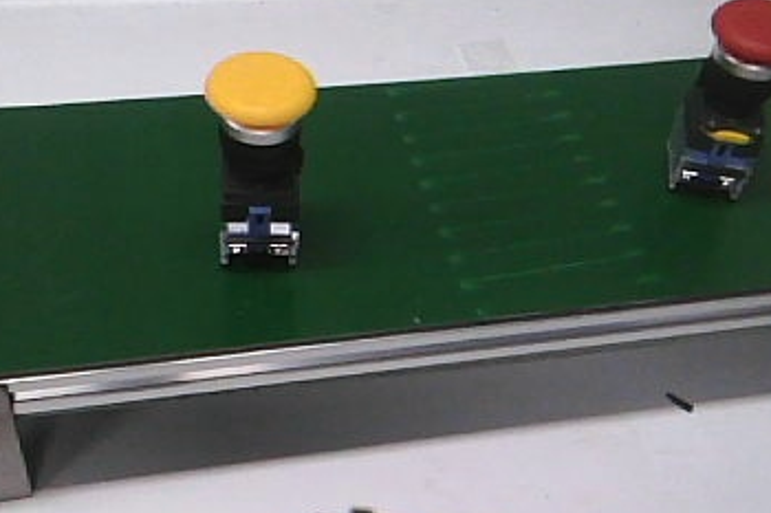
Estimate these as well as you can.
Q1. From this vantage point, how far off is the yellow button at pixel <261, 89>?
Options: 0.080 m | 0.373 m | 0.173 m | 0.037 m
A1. 0.373 m

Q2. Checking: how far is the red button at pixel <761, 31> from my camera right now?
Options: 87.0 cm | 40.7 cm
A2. 40.7 cm

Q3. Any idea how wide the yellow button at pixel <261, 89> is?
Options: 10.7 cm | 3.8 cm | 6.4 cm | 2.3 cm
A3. 3.8 cm

